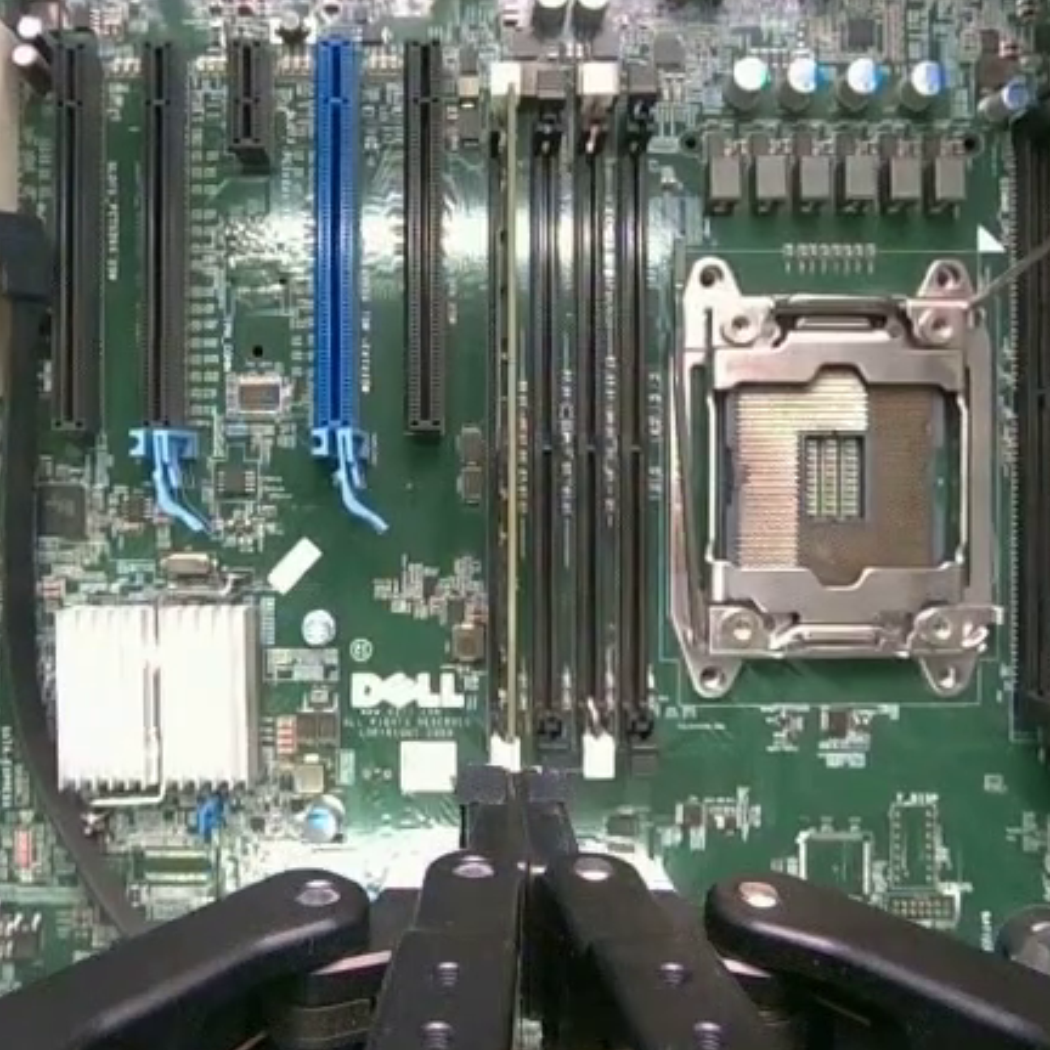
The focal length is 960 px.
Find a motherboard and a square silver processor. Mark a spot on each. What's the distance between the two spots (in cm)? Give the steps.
Motherboard: pixel (543, 382), depth ~ 22.5 cm
Square silver processor: pixel (834, 414), depth ~ 22.3 cm
Difference across the image ~ 6.9 cm
Depth difference = 22.5 - 22.3 = 0.2 cm
Distance = sqrt(difference across the image**2 + depth difference**2) = sqrt(6.9**2 + 0.2**2) = 6.9 cm
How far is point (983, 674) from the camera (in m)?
0.23
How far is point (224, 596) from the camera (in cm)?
22.7
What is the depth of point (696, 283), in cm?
22.5
